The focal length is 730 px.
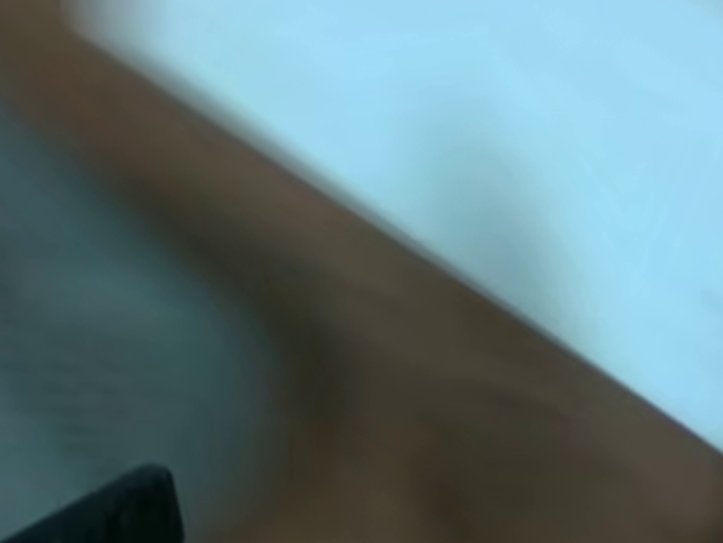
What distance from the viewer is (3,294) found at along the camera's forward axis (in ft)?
1.907

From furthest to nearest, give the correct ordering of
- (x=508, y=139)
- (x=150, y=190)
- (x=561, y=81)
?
1. (x=150, y=190)
2. (x=508, y=139)
3. (x=561, y=81)

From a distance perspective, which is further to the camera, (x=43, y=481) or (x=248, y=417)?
(x=248, y=417)

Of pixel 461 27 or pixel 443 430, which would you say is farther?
pixel 443 430

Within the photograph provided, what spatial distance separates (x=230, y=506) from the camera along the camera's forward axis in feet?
1.741

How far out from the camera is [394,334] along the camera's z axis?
2.087 ft

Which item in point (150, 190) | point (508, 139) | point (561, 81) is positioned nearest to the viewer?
point (561, 81)

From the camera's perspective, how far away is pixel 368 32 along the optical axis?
0.567 m

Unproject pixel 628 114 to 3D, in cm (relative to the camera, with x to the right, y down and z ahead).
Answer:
(18.3, -10.8, 47.1)

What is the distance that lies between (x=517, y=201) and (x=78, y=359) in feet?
1.141

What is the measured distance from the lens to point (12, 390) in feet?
1.752

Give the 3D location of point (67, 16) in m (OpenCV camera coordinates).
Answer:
(-0.295, -0.263, 0.797)

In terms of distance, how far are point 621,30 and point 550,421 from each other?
33.4cm

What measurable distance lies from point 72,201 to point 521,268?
1.264ft

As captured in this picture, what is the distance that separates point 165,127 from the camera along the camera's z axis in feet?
2.399

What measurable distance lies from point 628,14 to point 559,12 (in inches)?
1.88

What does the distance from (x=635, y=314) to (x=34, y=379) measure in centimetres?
44.9

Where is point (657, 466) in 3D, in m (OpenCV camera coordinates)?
(0.258, 0.171, 0.600)

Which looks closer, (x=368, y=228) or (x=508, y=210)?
(x=508, y=210)

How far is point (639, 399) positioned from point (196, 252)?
1.356 feet

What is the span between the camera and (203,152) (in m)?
0.721

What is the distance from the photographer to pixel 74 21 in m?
0.795

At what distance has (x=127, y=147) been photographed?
707 millimetres
